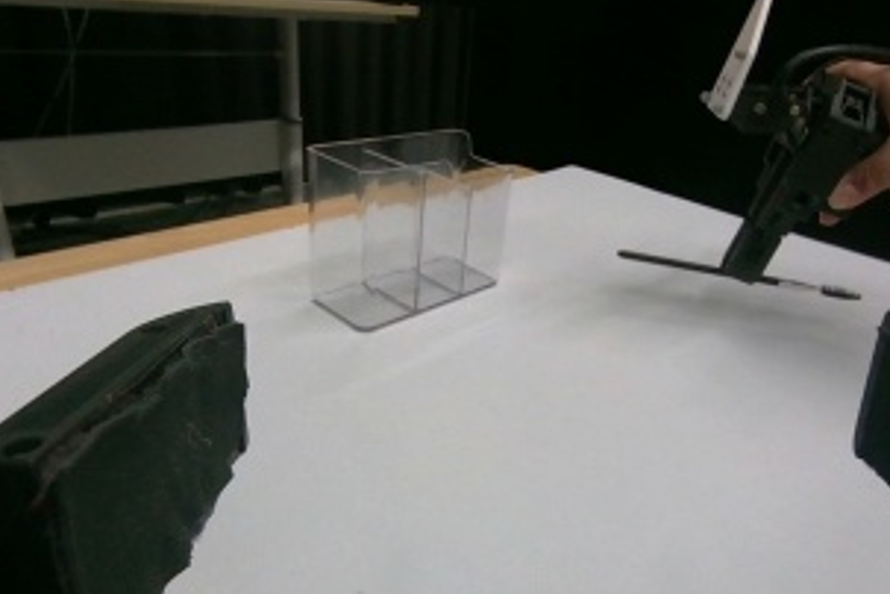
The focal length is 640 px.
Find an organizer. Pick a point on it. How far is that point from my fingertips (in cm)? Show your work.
Where the fingertips would meet: at (544, 352), depth ~ 11.4 cm
Organizer: at (406, 195), depth ~ 37.4 cm
Ahead = object depth - fingertip depth = 37.4 - 11.4 = 26.0 cm
Right of the fingertips ~ -5.9 cm
Down from the fingertips ~ -7.4 cm
Total distance = sqrt(ahead**2 + right**2 + down**2) = sqrt(26.0**2 + (-5.9)**2 + (-7.4)**2) = 27.7 cm
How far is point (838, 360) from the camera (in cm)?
43.0
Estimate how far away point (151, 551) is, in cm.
6.8
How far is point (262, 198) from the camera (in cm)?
229.8
